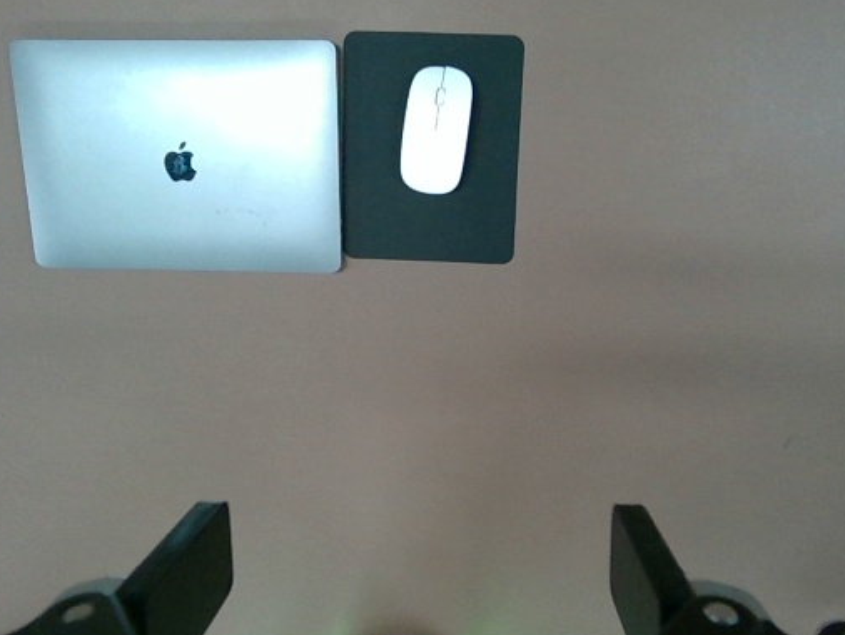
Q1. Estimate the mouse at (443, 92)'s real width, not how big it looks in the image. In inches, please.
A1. roughly 2.3 inches

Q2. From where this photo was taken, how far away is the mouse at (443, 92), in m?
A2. Depth: 0.579 meters.

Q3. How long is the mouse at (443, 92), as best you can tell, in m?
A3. close to 0.113 meters

